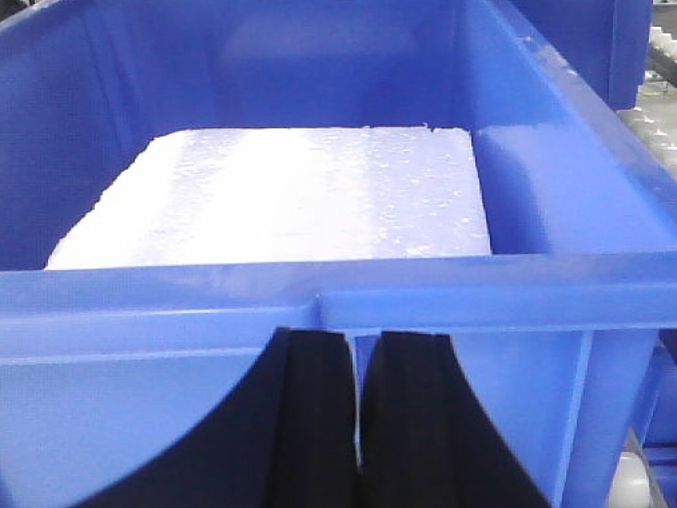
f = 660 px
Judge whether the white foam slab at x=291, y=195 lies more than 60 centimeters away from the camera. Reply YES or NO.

NO

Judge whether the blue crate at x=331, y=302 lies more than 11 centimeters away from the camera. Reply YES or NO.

YES

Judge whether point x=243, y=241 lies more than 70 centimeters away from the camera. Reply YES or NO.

NO

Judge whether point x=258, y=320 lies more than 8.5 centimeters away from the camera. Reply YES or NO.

YES

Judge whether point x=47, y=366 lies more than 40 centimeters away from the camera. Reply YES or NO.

NO

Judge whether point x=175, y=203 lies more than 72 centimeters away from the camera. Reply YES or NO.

NO

